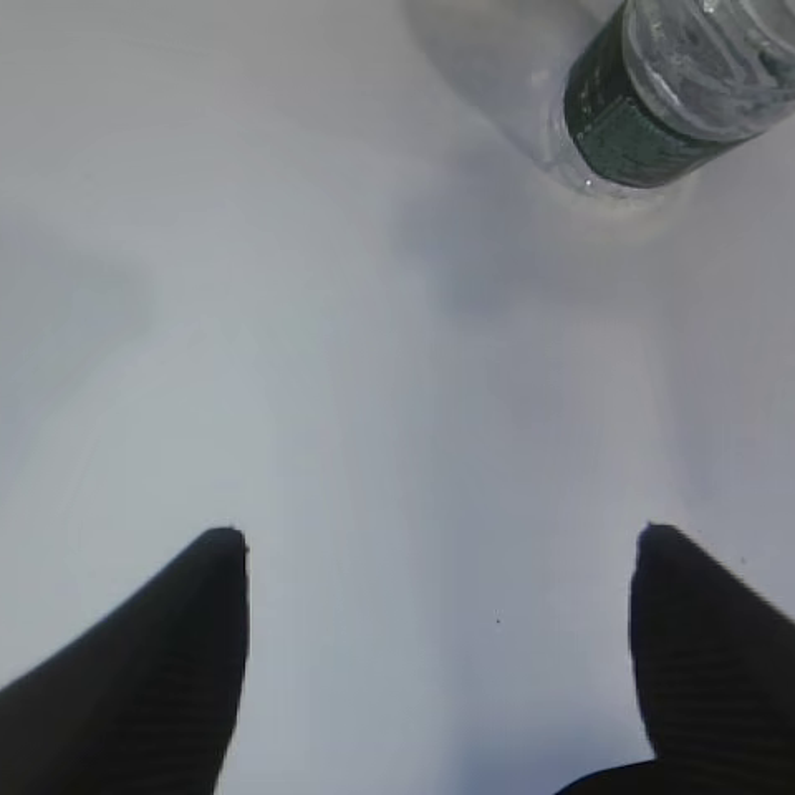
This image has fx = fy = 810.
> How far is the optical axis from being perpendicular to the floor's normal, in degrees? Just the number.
83
